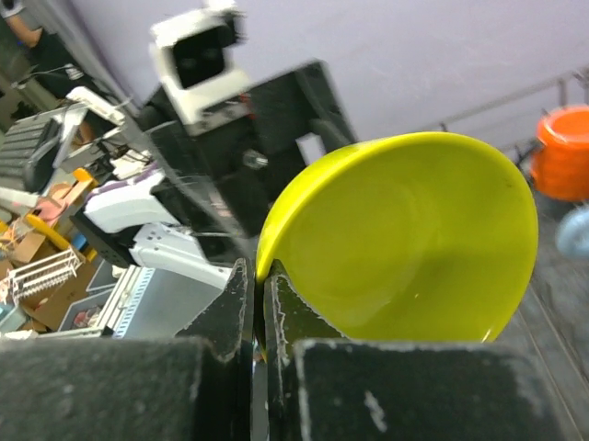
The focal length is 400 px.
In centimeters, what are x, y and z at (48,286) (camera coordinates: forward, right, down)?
(241.5, -157.0, 42.0)

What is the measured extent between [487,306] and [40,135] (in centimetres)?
76.8

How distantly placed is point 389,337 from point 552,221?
1.636ft

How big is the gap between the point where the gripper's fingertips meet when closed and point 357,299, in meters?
0.064

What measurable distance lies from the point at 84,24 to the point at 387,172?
69.9 centimetres

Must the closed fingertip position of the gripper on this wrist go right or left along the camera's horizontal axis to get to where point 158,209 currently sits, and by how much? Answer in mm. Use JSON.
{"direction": "left", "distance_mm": 148}

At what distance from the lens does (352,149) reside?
0.428 ft

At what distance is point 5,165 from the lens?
0.742 meters

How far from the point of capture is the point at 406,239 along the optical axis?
186 mm

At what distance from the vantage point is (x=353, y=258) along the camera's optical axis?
0.186 m

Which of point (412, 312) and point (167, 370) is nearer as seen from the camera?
point (167, 370)

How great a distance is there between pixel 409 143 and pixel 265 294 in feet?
0.214

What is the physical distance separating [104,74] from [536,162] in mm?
693

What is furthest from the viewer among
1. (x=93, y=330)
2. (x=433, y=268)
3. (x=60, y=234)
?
(x=60, y=234)

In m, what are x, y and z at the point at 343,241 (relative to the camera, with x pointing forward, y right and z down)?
(0.179, 0.022, 0.009)

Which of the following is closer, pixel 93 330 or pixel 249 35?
pixel 249 35

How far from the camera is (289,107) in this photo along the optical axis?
289 millimetres

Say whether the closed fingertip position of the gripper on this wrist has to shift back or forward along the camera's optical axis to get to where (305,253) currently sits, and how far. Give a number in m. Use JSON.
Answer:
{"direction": "forward", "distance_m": 0.025}

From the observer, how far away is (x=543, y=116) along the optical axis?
657 millimetres

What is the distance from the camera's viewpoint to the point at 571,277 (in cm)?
50.9

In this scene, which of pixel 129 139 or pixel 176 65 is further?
pixel 129 139

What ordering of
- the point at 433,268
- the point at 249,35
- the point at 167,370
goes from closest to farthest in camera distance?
the point at 167,370, the point at 433,268, the point at 249,35

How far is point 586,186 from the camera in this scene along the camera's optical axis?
509 mm

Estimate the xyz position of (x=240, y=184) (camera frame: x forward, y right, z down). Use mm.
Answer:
(287, -39, -26)

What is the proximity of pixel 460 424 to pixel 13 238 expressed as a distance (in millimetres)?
3462

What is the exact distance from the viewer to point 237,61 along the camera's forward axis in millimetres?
656

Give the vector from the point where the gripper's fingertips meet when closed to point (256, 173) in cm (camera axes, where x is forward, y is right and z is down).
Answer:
(14.4, -1.6, -5.2)
